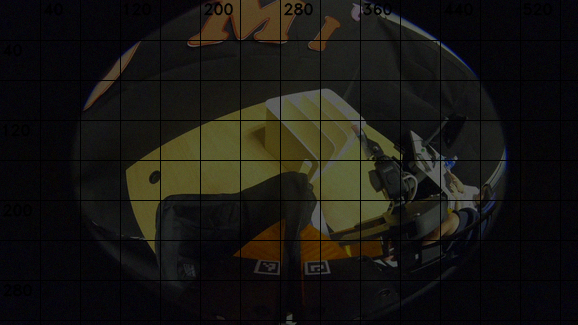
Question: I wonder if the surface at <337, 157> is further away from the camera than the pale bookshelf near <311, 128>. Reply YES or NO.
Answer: YES

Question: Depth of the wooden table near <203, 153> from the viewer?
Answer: Approximately 0.467 m

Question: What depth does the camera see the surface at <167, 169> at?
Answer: Approximately 0.393 m

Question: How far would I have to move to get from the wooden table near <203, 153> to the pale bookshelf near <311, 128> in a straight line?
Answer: Approximately 0.397 m

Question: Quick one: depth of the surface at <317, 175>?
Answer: Approximately 0.505 m

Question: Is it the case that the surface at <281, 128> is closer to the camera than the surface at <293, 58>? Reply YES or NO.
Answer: YES

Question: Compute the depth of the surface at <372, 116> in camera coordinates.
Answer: Approximately 1.037 m

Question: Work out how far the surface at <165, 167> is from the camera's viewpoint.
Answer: Approximately 0.394 m

